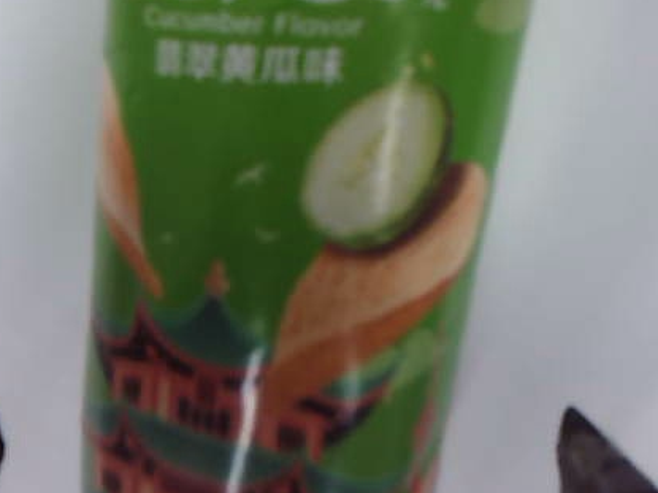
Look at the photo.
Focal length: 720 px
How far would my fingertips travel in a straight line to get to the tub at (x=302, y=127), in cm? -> approx. 4.0 centimetres
